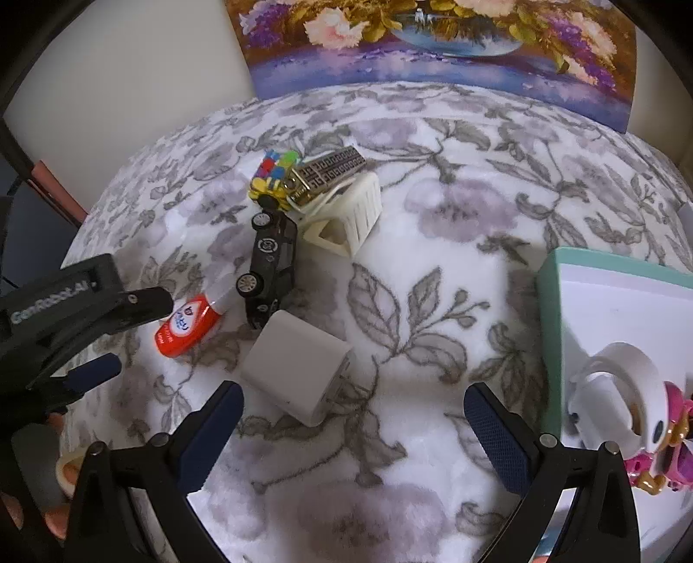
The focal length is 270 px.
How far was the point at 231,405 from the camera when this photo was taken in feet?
0.306

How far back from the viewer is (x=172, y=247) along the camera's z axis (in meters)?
0.205

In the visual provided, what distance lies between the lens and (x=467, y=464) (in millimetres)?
101

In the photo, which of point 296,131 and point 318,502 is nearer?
point 318,502

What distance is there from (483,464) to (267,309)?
13.3 centimetres

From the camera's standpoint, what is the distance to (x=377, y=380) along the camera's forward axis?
0.127 m

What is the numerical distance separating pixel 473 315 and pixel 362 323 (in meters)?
0.059

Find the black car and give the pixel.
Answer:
(271,264)

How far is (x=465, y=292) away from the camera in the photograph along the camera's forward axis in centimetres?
13.5

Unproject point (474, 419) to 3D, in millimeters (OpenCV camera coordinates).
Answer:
(51, 47, 95)

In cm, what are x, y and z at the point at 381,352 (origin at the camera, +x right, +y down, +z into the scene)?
(1.5, 2.4, 13.2)

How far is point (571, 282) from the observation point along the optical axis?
0.118 m

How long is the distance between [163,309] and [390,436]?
13.8cm

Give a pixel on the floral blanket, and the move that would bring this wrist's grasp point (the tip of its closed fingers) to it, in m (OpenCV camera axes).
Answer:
(433,208), offset (0.053, -0.099, 0.031)

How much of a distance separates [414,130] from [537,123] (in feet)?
0.502

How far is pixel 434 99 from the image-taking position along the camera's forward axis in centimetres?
22.2

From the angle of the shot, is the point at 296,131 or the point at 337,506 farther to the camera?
the point at 296,131

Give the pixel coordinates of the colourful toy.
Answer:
[275, 176]

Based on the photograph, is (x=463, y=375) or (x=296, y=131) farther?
(x=296, y=131)

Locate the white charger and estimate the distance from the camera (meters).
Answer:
[299, 368], 0.111 meters

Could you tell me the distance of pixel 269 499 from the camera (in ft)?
0.363
